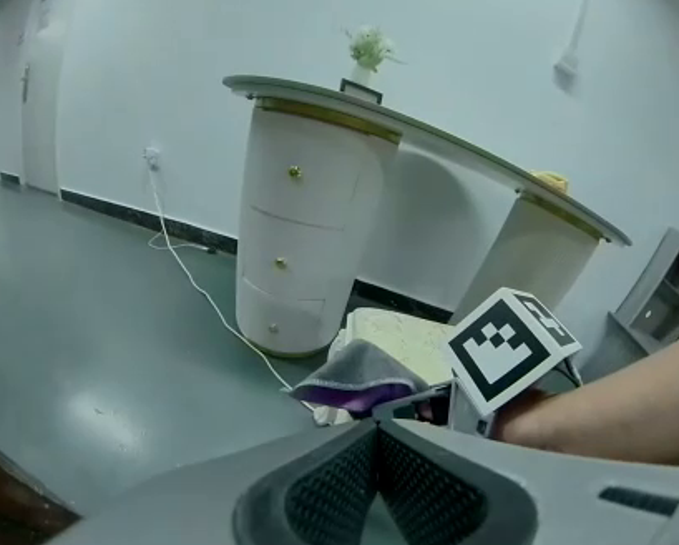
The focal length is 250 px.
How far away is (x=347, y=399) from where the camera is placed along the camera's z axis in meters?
0.244

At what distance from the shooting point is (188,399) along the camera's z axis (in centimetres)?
62.0

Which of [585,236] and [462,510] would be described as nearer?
[462,510]

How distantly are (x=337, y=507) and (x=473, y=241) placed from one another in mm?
1156

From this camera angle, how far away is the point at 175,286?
3.311ft

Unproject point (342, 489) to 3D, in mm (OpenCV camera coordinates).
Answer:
(-1, 77, 71)

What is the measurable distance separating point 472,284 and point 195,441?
968 millimetres

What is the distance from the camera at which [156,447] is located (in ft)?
1.569

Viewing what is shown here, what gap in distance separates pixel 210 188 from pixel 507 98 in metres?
1.377

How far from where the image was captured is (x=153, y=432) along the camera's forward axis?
50.8cm

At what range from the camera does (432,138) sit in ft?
1.478

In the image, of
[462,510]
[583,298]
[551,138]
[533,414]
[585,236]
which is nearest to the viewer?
[462,510]

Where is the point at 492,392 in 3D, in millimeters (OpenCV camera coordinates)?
(99, 78, 134)

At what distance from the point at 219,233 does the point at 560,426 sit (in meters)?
1.443

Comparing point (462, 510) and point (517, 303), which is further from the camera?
point (517, 303)

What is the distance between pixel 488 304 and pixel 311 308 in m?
0.607

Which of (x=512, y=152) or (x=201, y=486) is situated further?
(x=512, y=152)

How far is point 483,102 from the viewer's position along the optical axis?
797 millimetres

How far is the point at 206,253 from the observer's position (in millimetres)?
1266

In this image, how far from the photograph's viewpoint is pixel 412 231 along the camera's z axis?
3.531 ft

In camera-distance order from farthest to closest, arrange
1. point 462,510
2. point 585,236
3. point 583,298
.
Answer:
point 583,298 > point 585,236 > point 462,510

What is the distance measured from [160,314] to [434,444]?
106.9 centimetres

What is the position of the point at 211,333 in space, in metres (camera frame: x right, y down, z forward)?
(-0.462, 0.208, 0.848)
